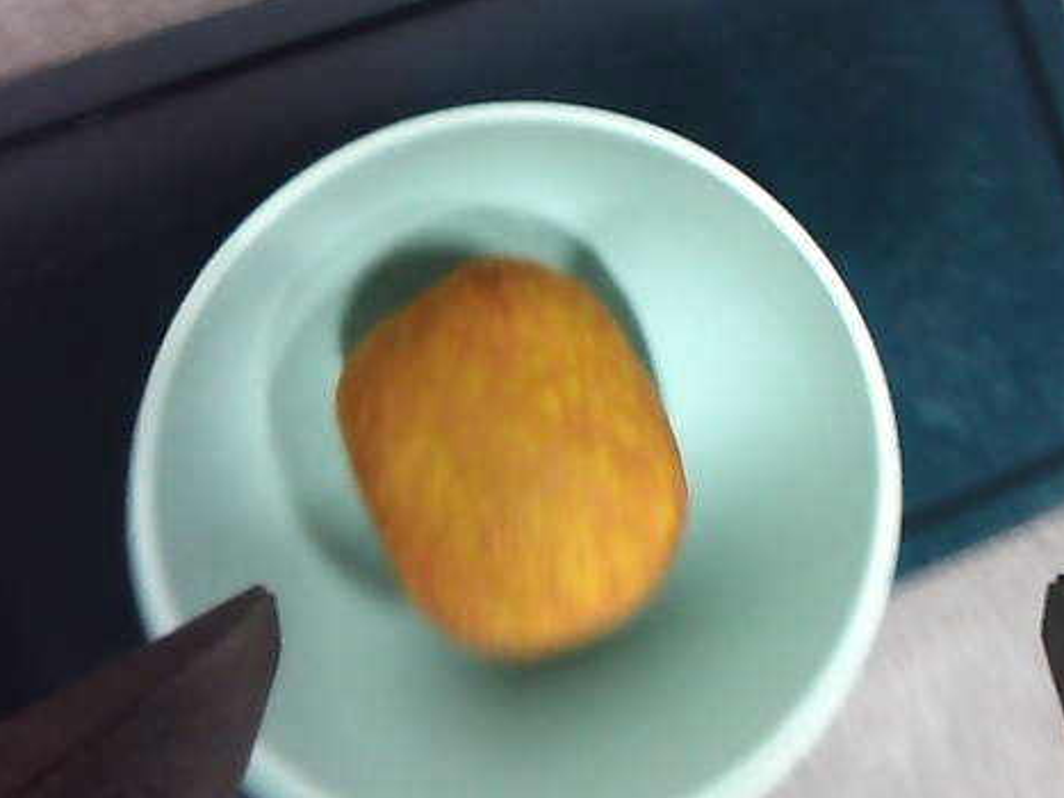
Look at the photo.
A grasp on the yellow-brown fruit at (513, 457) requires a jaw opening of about 5.6 cm.
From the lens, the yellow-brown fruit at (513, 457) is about 17.6 cm away.
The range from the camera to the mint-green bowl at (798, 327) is 19.0 cm.
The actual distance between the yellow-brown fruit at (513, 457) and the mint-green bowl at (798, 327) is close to 5.7 cm.
